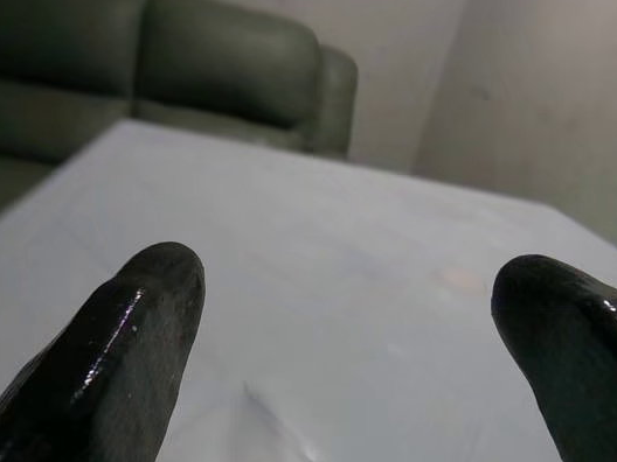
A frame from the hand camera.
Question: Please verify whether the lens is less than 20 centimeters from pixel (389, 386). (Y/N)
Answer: N

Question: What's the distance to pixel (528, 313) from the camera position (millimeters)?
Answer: 90 millimeters

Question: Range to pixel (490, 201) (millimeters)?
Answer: 797 millimeters

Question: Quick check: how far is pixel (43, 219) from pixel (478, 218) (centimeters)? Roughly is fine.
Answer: 55 centimeters

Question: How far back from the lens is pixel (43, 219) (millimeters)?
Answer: 361 millimeters

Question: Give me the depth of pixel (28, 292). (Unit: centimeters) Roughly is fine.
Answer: 28 centimeters

